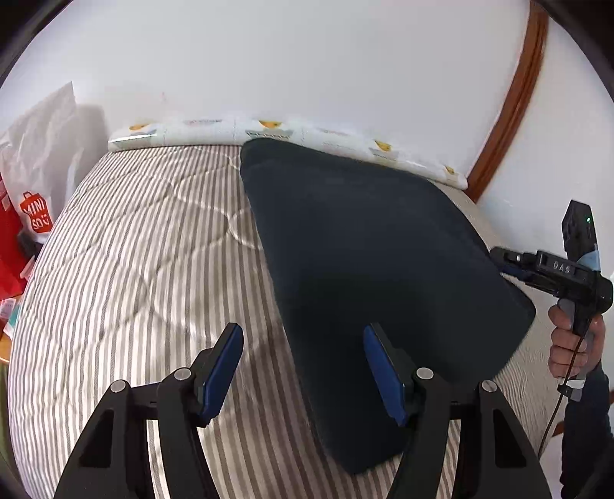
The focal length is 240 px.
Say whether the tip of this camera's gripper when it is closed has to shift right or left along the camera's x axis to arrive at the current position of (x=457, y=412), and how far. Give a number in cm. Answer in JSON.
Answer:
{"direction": "right", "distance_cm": 5.4}

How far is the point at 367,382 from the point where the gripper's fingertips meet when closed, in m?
0.047

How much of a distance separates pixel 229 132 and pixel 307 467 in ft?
1.451

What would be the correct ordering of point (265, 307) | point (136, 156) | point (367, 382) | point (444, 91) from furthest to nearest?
point (444, 91) > point (136, 156) > point (265, 307) > point (367, 382)

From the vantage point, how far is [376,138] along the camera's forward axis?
0.461 metres

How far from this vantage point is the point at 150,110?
0.291 meters

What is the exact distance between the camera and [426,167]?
1.614 feet

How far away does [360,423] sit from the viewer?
0.336 feet

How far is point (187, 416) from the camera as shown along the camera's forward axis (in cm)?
5.3

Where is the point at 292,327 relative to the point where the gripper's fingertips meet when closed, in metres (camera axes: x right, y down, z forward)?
(-0.006, 0.000, 0.001)

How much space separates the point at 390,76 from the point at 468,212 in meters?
0.369

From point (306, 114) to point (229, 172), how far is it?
0.213 m

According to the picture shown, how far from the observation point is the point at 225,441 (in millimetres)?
115

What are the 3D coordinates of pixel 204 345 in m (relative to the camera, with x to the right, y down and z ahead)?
(-0.072, 0.057, 0.154)

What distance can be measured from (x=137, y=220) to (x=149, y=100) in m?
0.274

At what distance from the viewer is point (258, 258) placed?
21.9cm

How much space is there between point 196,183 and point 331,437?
30.4 cm

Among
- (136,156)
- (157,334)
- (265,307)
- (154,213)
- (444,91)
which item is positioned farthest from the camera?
(444,91)

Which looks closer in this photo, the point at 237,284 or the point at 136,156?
the point at 237,284

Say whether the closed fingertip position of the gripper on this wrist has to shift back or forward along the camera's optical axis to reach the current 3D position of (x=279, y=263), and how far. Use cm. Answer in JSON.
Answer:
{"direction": "forward", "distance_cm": 2.3}

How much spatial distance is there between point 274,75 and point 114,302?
0.420 m

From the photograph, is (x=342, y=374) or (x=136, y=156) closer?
(x=342, y=374)

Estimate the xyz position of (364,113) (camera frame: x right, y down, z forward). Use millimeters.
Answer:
(127, -322, 411)

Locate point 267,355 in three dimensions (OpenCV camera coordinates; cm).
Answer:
(-2.6, 6.5, 16.2)

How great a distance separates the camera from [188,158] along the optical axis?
12.16 inches

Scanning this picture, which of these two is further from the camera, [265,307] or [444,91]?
[444,91]

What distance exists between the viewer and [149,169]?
271 mm
